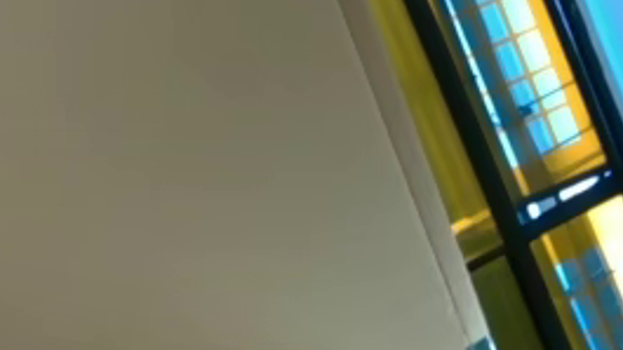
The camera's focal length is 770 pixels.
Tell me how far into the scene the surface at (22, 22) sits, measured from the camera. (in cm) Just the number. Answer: 73.5
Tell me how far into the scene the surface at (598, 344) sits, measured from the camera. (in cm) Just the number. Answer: 270.9
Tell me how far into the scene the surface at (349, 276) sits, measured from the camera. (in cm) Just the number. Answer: 88.2
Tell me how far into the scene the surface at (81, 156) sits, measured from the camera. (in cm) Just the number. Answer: 77.2
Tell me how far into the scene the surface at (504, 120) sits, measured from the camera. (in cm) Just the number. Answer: 260.4
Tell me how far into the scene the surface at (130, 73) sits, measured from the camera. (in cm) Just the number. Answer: 77.4
